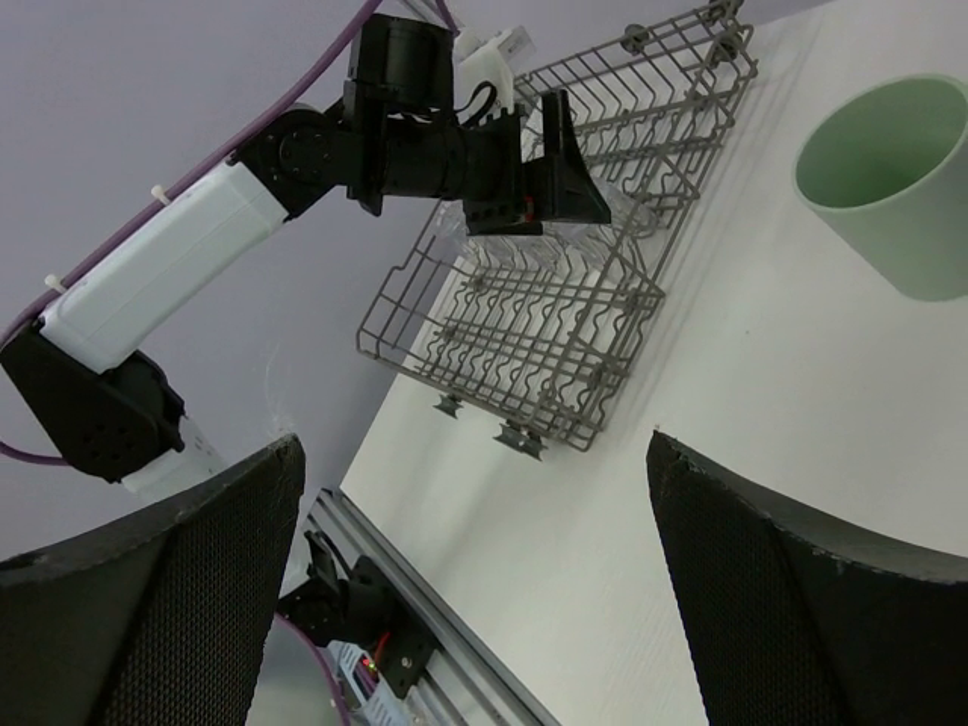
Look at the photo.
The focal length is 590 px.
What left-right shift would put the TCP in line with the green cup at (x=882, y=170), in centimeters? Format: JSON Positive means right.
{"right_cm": 25.8}
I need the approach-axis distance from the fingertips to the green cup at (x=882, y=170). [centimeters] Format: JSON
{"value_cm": 25.1}
